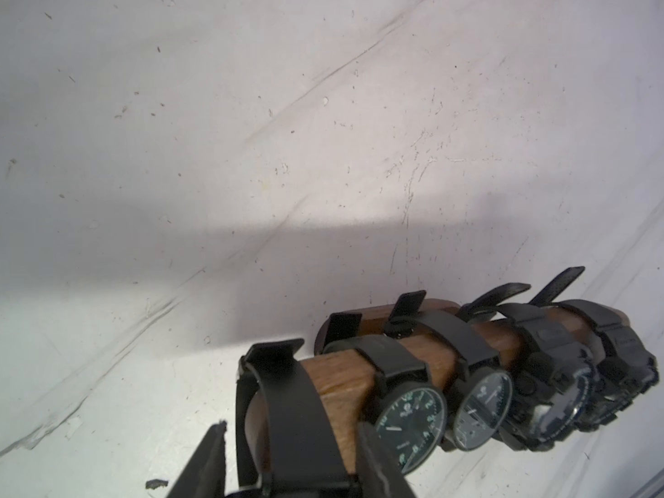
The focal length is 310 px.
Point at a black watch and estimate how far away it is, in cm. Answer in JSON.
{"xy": [405, 410], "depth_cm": 12.2}
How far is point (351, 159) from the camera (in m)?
0.217
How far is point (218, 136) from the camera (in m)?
0.182
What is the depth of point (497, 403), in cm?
14.3
